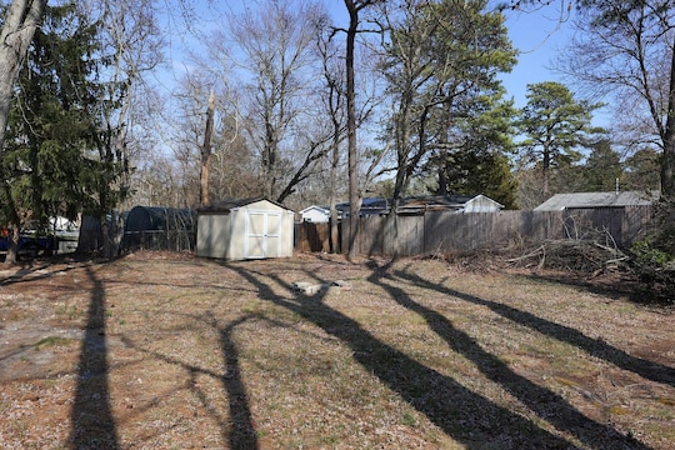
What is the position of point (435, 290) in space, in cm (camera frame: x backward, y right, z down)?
(-1051, 209, 140)

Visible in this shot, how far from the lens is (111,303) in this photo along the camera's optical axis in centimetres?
779

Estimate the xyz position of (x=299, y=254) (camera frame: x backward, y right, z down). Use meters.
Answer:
(-19.73, -1.54, 1.18)

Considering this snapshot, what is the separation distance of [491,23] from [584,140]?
16518 mm

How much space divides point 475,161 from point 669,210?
20.0 metres

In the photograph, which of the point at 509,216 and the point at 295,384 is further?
the point at 509,216

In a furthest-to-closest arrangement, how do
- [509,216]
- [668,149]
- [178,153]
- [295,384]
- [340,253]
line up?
[178,153]
[340,253]
[509,216]
[668,149]
[295,384]

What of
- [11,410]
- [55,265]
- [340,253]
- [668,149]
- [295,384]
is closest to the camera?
[11,410]

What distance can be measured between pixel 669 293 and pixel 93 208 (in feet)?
45.8

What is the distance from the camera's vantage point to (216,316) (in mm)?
7111

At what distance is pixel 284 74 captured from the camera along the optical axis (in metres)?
23.7

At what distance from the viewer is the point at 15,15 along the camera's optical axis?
7843mm

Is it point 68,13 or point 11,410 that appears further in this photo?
point 68,13

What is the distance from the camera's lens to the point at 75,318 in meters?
6.68

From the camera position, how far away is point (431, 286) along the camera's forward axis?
11.1 m

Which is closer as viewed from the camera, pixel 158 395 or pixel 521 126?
pixel 158 395

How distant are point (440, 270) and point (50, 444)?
11.9m

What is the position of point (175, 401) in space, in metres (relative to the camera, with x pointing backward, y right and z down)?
(-3.92, -1.31, 1.43)

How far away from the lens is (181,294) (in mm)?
8816

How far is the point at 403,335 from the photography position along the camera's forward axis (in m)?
6.46

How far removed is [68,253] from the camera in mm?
18499

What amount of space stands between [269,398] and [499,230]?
13.6m

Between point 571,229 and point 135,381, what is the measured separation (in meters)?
13.5
